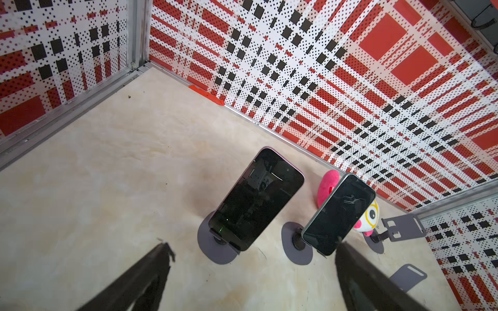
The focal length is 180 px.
how far in front of the tool tip is the stand at pixel (298, 251), along the approach
=> Looks like 18.8cm.
left or right to line up w/ the phone at pixel (270, 180)?
=> Right, that's it.
does the gripper need to shift right to line up with the stand at pixel (298, 251)
Return a boolean.
=> true
After going 30cm forward, am I still short of the phone at pixel (270, 180)? Return a boolean.
=> false
